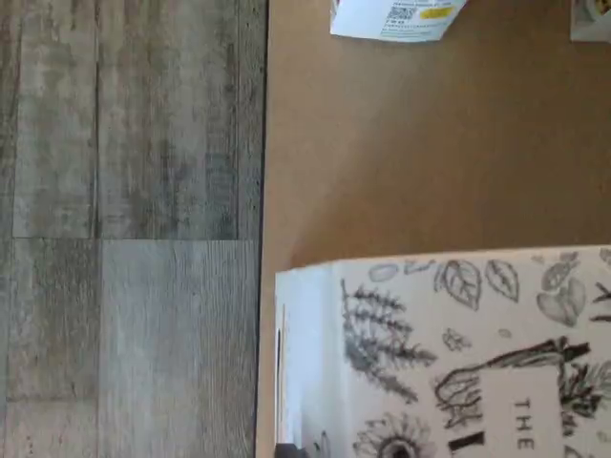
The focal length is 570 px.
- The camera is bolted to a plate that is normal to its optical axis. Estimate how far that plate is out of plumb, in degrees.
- approx. 85°
